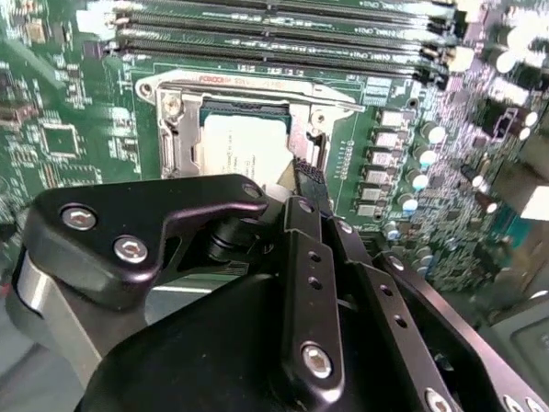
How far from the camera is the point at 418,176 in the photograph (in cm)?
18.7

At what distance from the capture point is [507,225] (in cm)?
21.0

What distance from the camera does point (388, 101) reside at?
0.173m

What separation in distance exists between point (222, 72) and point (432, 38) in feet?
0.301

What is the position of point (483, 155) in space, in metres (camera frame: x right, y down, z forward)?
(0.109, -0.026, 0.190)

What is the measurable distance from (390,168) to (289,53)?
79mm

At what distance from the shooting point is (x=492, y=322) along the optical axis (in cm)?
19.5

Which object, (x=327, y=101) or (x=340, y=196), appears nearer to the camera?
(x=327, y=101)

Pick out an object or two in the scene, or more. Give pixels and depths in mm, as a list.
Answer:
- thin metal lever (253, 88): 167 mm

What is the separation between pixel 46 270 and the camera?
0.070m

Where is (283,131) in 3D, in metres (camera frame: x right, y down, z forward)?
(0.004, -0.035, 0.171)

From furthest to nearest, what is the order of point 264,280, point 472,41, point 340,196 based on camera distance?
point 340,196 > point 472,41 > point 264,280

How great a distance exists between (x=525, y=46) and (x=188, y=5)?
0.484 ft

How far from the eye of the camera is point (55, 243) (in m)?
0.066

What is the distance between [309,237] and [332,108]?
0.299 ft

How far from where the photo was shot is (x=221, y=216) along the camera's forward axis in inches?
4.14

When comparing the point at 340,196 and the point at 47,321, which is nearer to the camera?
the point at 47,321

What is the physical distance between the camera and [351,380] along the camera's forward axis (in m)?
0.072
